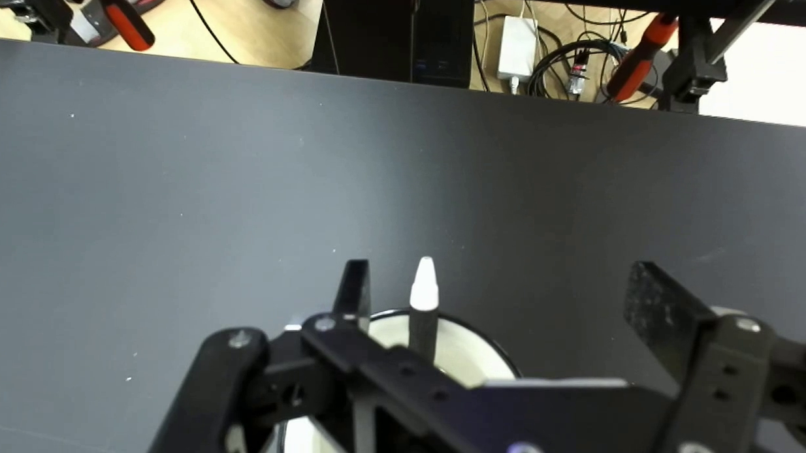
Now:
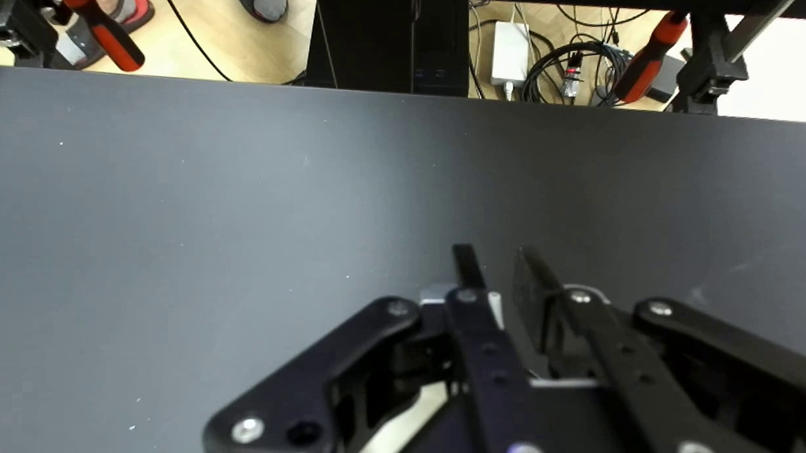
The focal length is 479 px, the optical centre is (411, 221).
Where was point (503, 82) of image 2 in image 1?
[509, 77]
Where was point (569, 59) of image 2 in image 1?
[576, 56]
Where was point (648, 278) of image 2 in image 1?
[616, 264]
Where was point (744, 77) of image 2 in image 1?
[724, 78]
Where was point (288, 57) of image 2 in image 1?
[297, 43]
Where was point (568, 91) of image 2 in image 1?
[573, 88]
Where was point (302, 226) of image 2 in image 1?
[294, 202]
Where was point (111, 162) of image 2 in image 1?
[118, 134]
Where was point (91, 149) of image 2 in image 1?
[100, 122]
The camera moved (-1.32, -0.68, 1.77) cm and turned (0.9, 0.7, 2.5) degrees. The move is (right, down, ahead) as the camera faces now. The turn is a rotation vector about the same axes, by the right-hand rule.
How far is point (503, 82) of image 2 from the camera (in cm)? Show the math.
Same point in image 1: (509, 77)
Lens distortion: small
Without the rotation = (509, 77) rotated by (-0.9, -0.7, -2.5) degrees = (496, 82)
Shift in x = 496 - 503 = -7 px, too small to triangulate
Depth ≈ 121.9 cm
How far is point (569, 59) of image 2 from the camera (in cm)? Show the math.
Same point in image 1: (576, 56)
Lens distortion: small
Without the rotation = (576, 56) rotated by (-0.9, -0.7, -2.5) degrees = (562, 58)
Shift in x = 562 - 569 = -7 px, too small to triangulate
Depth ≈ 121.5 cm
